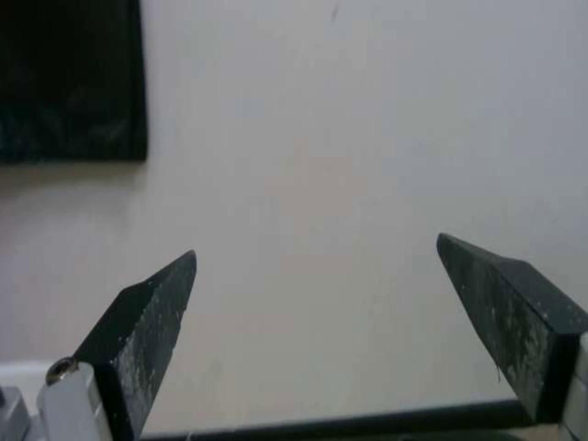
Let me know the depth of the point at (331, 109). In inches, please. 17.3 in.
How much farther than the point at (339, 18) is the point at (532, 227) from the camera, in inches? 4.2 in.
Give me the depth of the point at (548, 267). In inches, please. 21.4 in.
What's the distance between the point at (339, 18) and the point at (392, 294), in inches? 13.5 in.
Which sits in front relative to the camera, the point at (559, 339) or the point at (542, 262)? The point at (559, 339).
Give me the depth of the point at (392, 294). In inches, please. 20.2 in.
Tell me how far it is between the point at (559, 339) and the point at (542, 262). In inches, please. 24.3 in.
